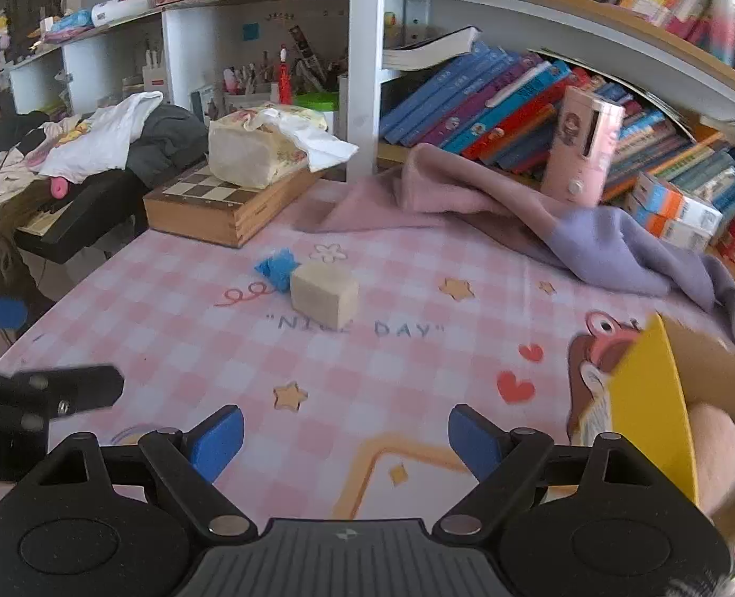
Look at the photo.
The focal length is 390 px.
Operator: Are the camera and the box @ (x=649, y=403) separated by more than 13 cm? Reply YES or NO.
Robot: YES.
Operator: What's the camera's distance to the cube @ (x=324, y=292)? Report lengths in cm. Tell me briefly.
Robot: Maybe 31.9 cm.
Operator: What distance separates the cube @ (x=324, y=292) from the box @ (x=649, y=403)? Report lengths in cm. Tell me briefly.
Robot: Straight line: 25.0 cm.
